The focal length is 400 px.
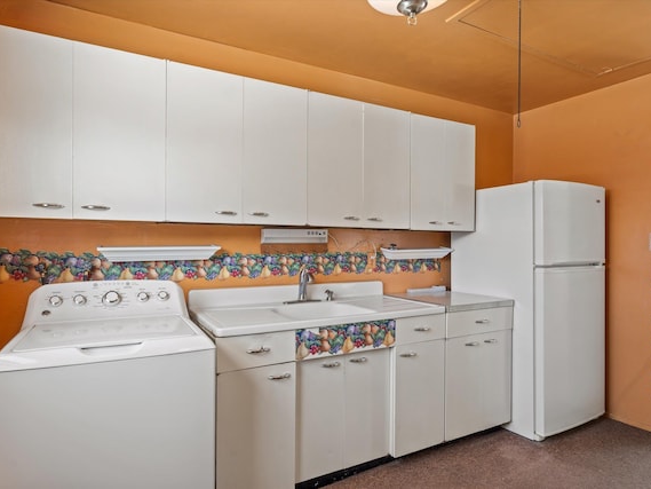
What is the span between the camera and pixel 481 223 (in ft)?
9.87

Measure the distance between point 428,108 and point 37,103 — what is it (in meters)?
2.64

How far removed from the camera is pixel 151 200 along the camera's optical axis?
1879mm

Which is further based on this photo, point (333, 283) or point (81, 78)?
point (333, 283)

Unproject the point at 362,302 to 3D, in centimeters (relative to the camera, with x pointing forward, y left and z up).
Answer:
(262, -23, -38)

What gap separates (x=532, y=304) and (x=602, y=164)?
1.35 m

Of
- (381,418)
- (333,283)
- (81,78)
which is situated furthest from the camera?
(333,283)

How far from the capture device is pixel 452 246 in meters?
3.23

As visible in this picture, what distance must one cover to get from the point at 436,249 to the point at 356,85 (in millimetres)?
1345

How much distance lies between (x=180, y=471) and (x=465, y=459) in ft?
5.49

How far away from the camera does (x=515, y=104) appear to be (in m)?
3.50

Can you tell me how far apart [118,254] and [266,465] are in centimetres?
124

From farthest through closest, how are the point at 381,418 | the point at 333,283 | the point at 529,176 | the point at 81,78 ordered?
the point at 529,176
the point at 333,283
the point at 381,418
the point at 81,78

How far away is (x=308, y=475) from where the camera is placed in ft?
6.67

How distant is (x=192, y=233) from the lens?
2273 mm

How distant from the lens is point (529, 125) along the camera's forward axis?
366cm

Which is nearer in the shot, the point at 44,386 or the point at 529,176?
the point at 44,386

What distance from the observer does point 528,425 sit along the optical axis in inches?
105

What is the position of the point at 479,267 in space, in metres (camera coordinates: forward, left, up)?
(3.00, -1.13, -0.17)

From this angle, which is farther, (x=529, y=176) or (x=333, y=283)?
(x=529, y=176)

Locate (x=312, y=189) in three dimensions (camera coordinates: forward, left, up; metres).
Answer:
(2.32, 0.07, 0.32)

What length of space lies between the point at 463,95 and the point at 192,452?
3.11 metres

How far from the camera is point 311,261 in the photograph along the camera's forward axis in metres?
2.69
